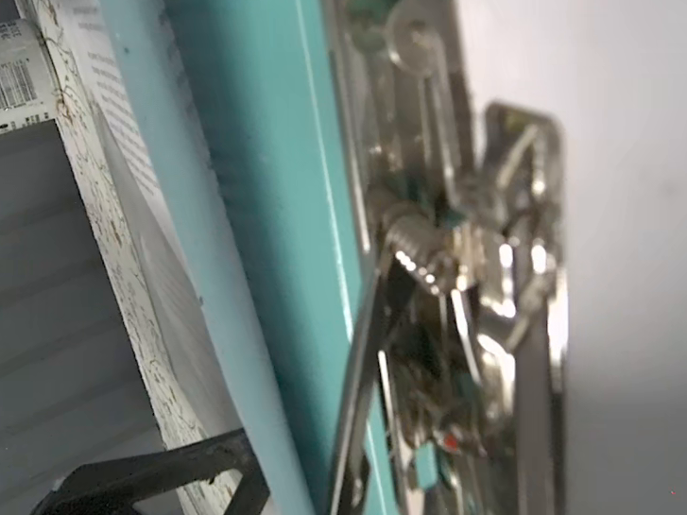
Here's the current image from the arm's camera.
more distant: point (556,7) or point (180,473) - Point (180,473).
depth to point (10,179) - 49.8 centimeters.
camera depth of point (67,257) - 54.0 centimeters.
depth to point (81,311) - 56.0 centimeters.
distance camera to point (47,349) - 55.5 centimeters.
camera depth of point (491,273) - 6.5 centimeters.
